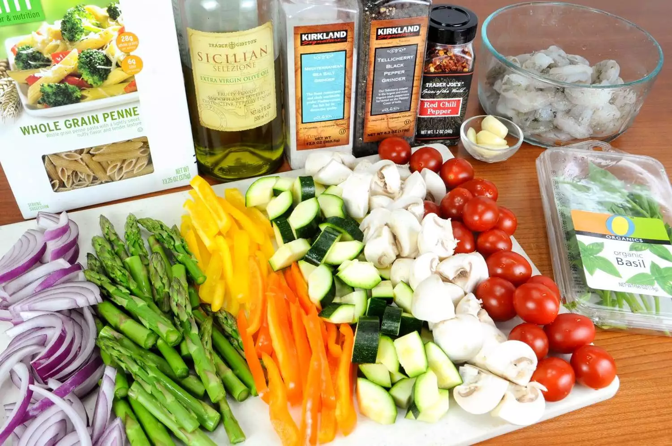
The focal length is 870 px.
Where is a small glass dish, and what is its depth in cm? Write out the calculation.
Position in the image: (488, 151)
Edges: (459, 136), (522, 143)
Size in pixels = sqrt((522 - 459)**2 + (143 - 136)**2) = 63 px
Physical size ~ 5.9 cm
Depth = focal length * physical size / size in pixels = 870 * 5.9 / 63 = 81.5 cm
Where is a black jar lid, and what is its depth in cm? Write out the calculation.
Position in the image: (451, 25)
Edges: (429, 24), (478, 25)
Size in pixels = sqrt((478 - 429)**2 + (25 - 24)**2) = 49 px
Physical size ~ 4.2 cm
Depth = focal length * physical size / size in pixels = 870 * 4.2 / 49 = 74.6 cm
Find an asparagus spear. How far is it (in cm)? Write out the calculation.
Position in the image: (194, 340)
Edges: (173, 277), (217, 401)
Size in pixels = sqrt((217 - 173)**2 + (401 - 277)**2) = 132 px
Physical size ~ 9.4 cm
Depth = focal length * physical size / size in pixels = 870 * 9.4 / 132 = 62.0 cm
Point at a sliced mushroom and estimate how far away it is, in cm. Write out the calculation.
Position in the image: (521, 404)
Edges: (493, 416), (543, 394)
Size in pixels = sqrt((543 - 493)**2 + (416 - 394)**2) = 55 px
Physical size ~ 3.7 cm
Depth = focal length * physical size / size in pixels = 870 * 3.7 / 55 = 58.5 cm
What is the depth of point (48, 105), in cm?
67.4
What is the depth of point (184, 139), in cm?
73.4
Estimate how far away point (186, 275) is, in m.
0.678
